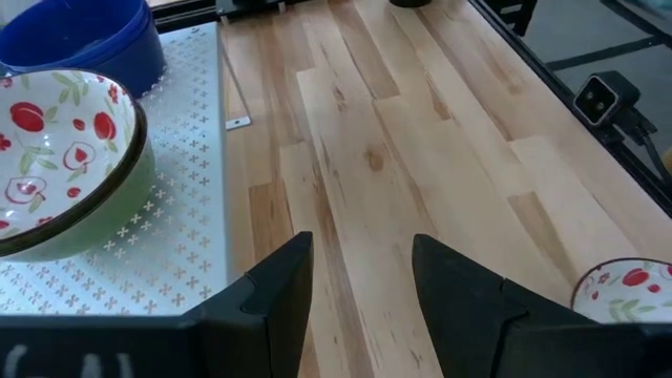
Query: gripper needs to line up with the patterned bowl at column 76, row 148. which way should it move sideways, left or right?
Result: left
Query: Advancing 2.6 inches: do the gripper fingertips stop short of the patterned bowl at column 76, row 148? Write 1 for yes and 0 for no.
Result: 1
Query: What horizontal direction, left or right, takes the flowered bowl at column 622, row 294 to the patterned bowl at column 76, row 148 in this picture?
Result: left
